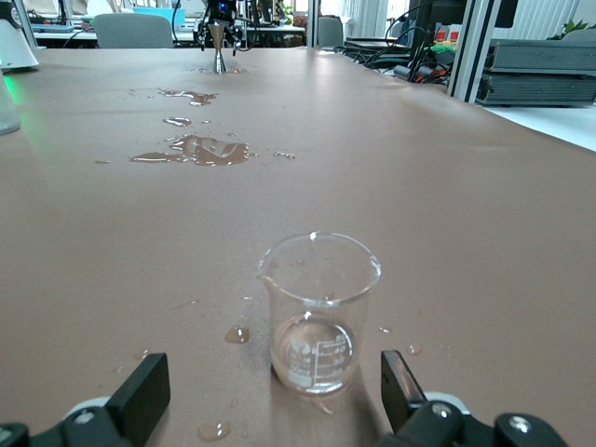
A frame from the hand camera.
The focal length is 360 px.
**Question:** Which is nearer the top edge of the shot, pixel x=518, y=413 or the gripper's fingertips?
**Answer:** The gripper's fingertips.

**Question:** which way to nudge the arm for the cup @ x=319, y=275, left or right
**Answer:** Right.

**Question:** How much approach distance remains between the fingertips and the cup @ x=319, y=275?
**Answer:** 86 mm.

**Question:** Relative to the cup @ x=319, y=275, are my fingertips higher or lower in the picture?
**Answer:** Lower.

